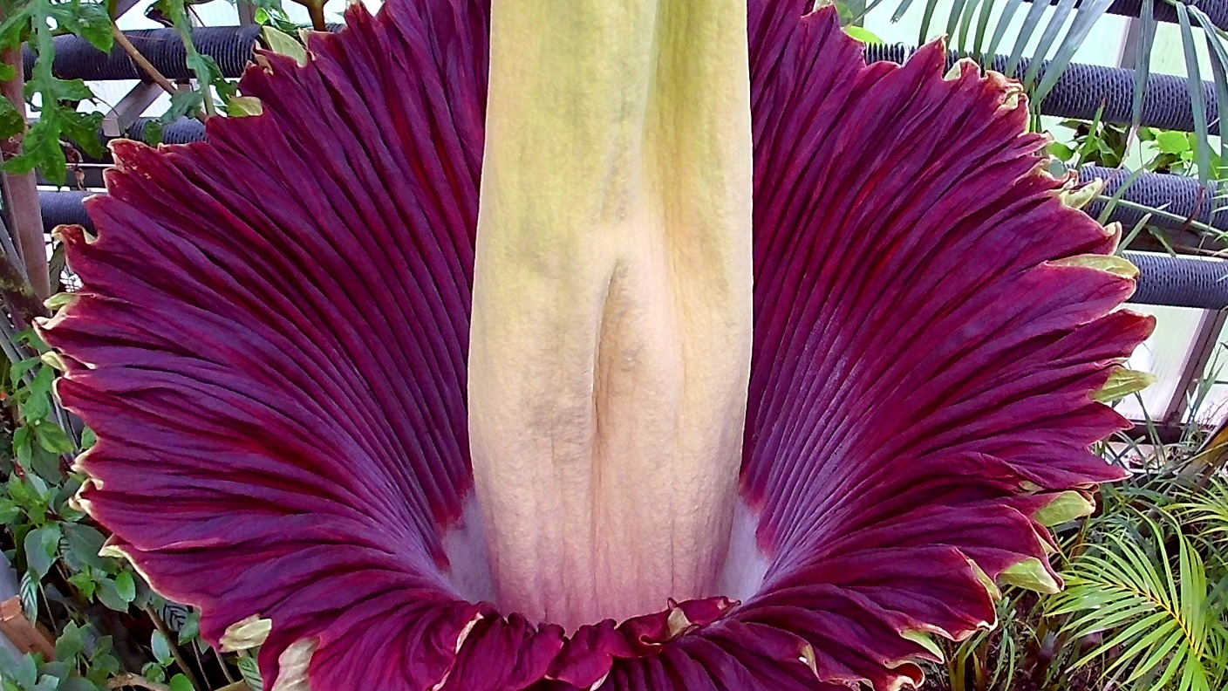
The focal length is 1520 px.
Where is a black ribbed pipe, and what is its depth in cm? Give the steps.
Location: (1097, 92)
Edge pixels: (866, 51), (1217, 112)
Size in the image = √((1217 - 866)² + (112 - 51)²) = 356 px
True size ≈ 41.5 cm
Depth = focal length × true size / size in the image = 1520 × 41.5 / 356 = 177.2 cm
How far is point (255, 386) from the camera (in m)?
1.165
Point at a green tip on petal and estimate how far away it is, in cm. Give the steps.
Location: (1101, 264)
Edge pixels: (1055, 260), (1137, 270)
Size in the image = √((1137 - 1055)² + (270 - 260)²) = 83 px
True size ≈ 6.4 cm
Depth = focal length × true size / size in the image = 1520 × 6.4 / 83 = 117.2 cm
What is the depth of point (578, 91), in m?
1.029
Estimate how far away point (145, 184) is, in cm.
119.6
